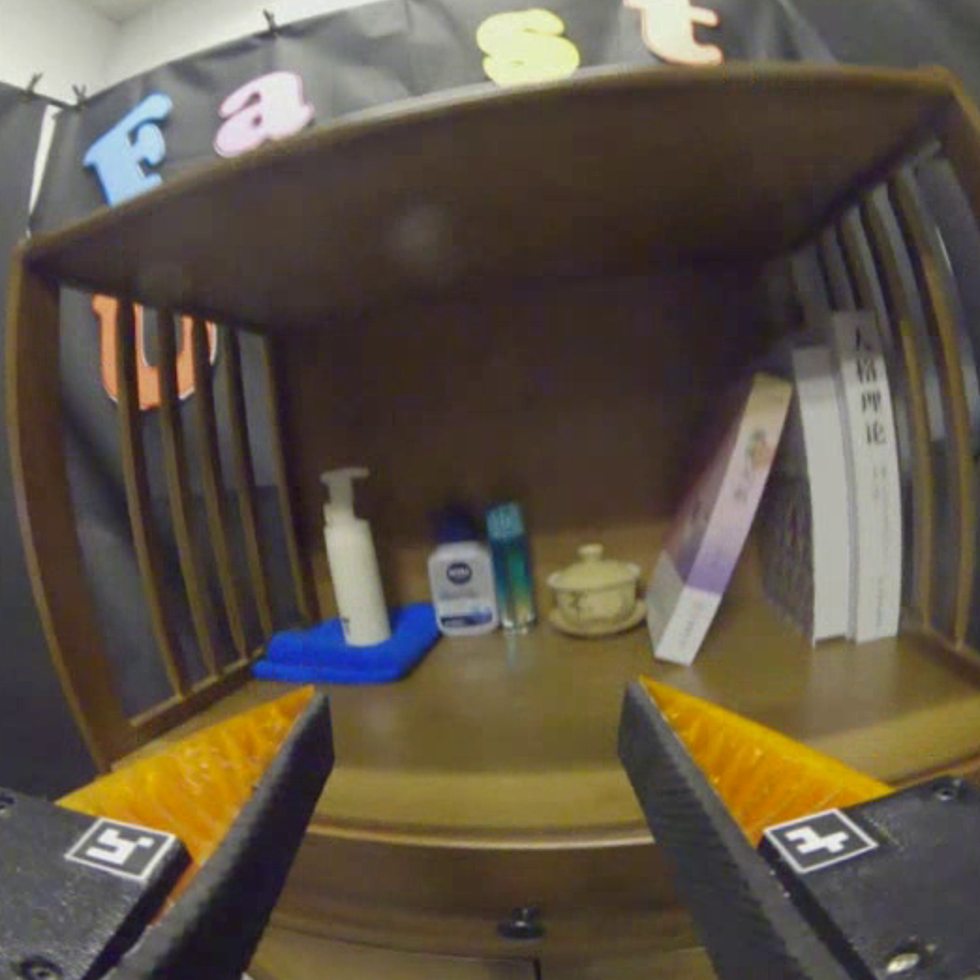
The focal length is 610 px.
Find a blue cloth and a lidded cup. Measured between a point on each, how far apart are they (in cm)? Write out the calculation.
Blue cloth: pixel (344, 663), depth ≈ 45.1 cm
Lidded cup: pixel (594, 588), depth ≈ 47.3 cm
Difference across the image ≈ 21.3 cm
Depth difference = 47.3 - 45.1 = 2.2 cm
Straight-line distance = sqrt(difference across the image^2 + depth difference^2) = sqrt(21.3^2 + 2.2^2) = 21.4 cm
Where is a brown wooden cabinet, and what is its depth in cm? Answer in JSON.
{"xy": [59, 517], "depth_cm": 30.6}
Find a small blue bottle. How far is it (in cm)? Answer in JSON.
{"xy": [462, 584], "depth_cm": 53.7}
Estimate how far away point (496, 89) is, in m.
0.223
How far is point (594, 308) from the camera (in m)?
0.557
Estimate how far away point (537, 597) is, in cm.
56.5
